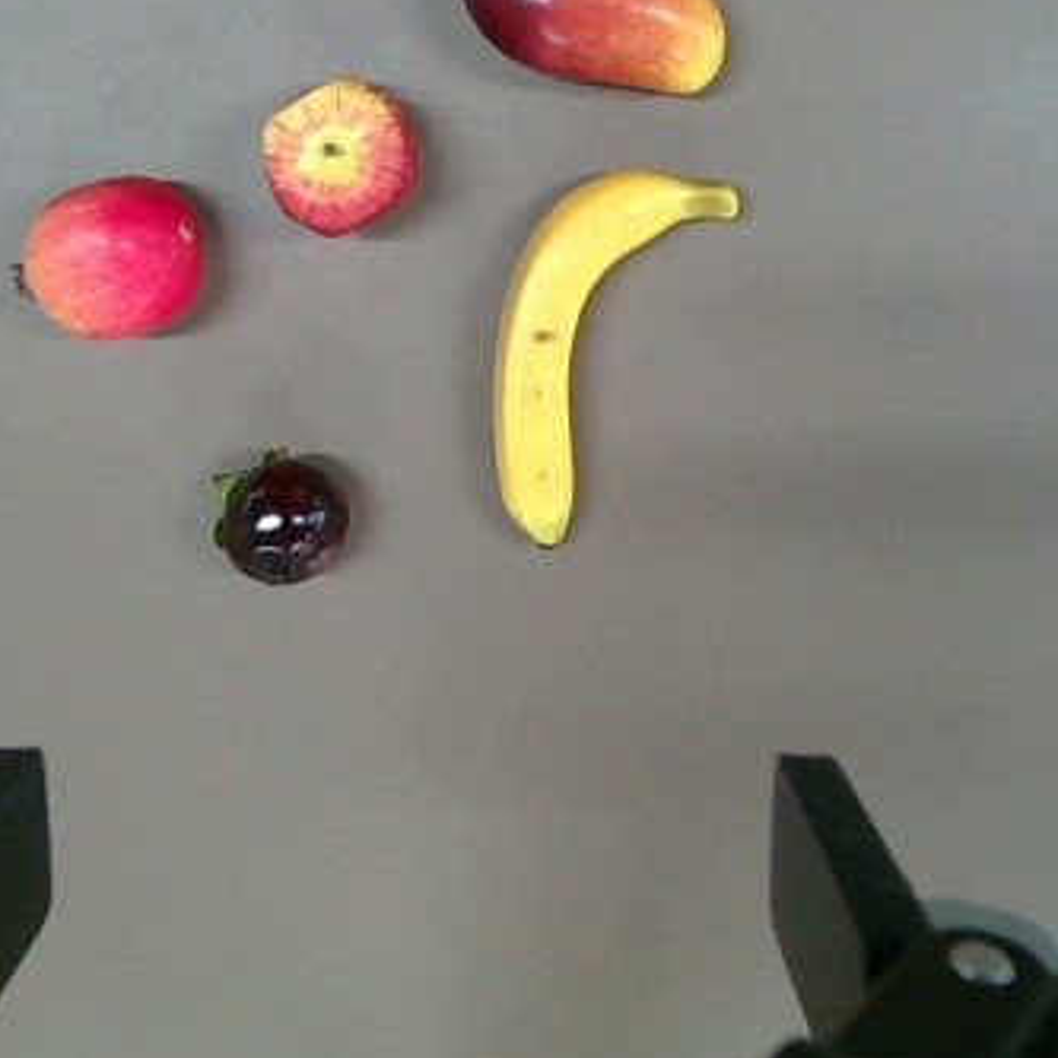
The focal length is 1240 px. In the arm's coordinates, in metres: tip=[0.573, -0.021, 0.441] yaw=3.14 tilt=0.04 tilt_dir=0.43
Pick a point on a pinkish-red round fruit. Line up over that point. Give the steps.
Pinkish-red round fruit: pixel (112, 252)
Spot straight below the gripper: (497, 394)
Error right in the image ~ -0.166 m
Error up in the image ~ 0.071 m
Image right, in the arm's axes = (cos(yaw), sin(yaw)) = (cos(3.14), sin(3.14)) = (-1.000, 0.002)
Image up, in the arm's axes = (-sin(yaw), cos(yaw)) = (-0.002, -1.000)
Move = error right * image right + error up * image up = -0.166 * (-1.000, 0.002) + 0.071 * (-0.002, -1.000) = (0.166, -0.071) m
New position = tip + move = (0.573, -0.021) + (0.166, -0.071) = (0.739, -0.092) m
Length of the move = sqrt(0.166**2 + (-0.071)**2) = 0.181 m
Lined up before moving (within 0.02 m)? 0.181 >= 0.02, so no
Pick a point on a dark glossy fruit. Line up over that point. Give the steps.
Dark glossy fruit: pixel (281, 522)
Spot straight below the gripper: (497, 394)
Error right in the image ~ -0.102 m
Error up in the image ~ -0.056 m
Image right, in the arm's axes = (cos(yaw), sin(yaw)) = (cos(3.14), sin(3.14)) = (-1.000, 0.002)
Image up, in the arm's axes = (-sin(yaw), cos(yaw)) = (-0.002, -1.000)
Move = error right * image right + error up * image up = -0.102 * (-1.000, 0.002) + (-0.056) * (-0.002, -1.000) = (0.102, 0.056) m
New position = tip + move = (0.573, -0.021) + (0.102, 0.056) = (0.675, 0.035) m
Length of the move = sqrt(0.102**2 + 0.056**2) = 0.116 m
Lined up before moving (within 0.02 m)? 0.116 >= 0.02, so no
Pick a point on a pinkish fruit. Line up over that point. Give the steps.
Pinkish fruit: pixel (338, 147)
Spot straight below the gripper: (497, 394)
Error right in the image ~ -0.065 m
Error up in the image ~ 0.114 m
Image right, in the arm's axes = (cos(yaw), sin(yaw)) = (cos(3.14), sin(3.14)) = (-1.000, 0.002)
Image up, in the arm's axes = (-sin(yaw), cos(yaw)) = (-0.002, -1.000)
Move = error right * image right + error up * image up = -0.065 * (-1.000, 0.002) + 0.114 * (-0.002, -1.000) = (0.065, -0.114) m
New position = tip + move = (0.573, -0.021) + (0.065, -0.114) = (0.638, -0.135) m
Length of the move = sqrt(0.065**2 + (-0.114)**2) = 0.131 m
Lined up before moving (within 0.02 m)? 0.131 >= 0.02, so no
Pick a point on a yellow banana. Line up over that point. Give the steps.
Yellow banana: pixel (621, 211)
Spot straight below the gripper: (497, 394)
Error right in the image ~ 0.058 m
Error up in the image ~ 0.084 m
Image right, in the arm's axes = (cos(yaw), sin(yaw)) = (cos(3.14), sin(3.14)) = (-1.000, 0.002)
Image up, in the arm's axes = (-sin(yaw), cos(yaw)) = (-0.002, -1.000)
Move = error right * image right + error up * image up = 0.058 * (-1.000, 0.002) + 0.084 * (-0.002, -1.000) = (-0.058, -0.084) m
New position = tip + move = (0.573, -0.021) + (-0.058, -0.084) = (0.515, -0.105) m
Length of the move = sqrt((-0.058)**2 + (-0.084)**2) = 0.102 m
Lined up before moving (within 0.02 m)? 0.102 >= 0.02, so no
